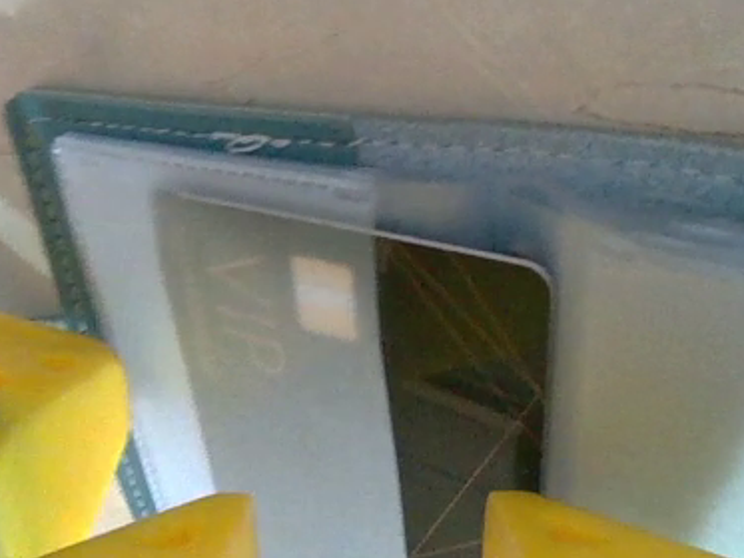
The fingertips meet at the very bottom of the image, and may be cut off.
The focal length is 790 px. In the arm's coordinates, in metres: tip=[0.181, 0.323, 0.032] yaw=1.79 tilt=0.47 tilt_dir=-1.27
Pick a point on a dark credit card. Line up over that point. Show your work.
Dark credit card: at (465, 415)
Where the gripper would land: (411, 462)
Error right in the image ≈ 0.007 m
Error up in the image ≈ 0.011 m
Image right, in the arm's axes = (cos(yaw), sin(yaw)) = (cos(1.79), sin(1.79)) = (-0.217, 0.976)
Image up, in the arm's axes = (-sin(yaw), cos(yaw)) = (-0.976, -0.217)
Move = error right × image right + error up × image up = 0.007 × (-0.217, 0.976) + 0.011 × (-0.976, -0.217) = (-0.012, 0.004) m
Target = tip + move = (0.181, 0.323) + (-0.012, 0.004) = (0.169, 0.327) m
Distance to move = √((-0.012)² + 0.004²) = 0.013 m
Lined up before moving (within 0.02 m)? 0.013 < 0.02, so yes
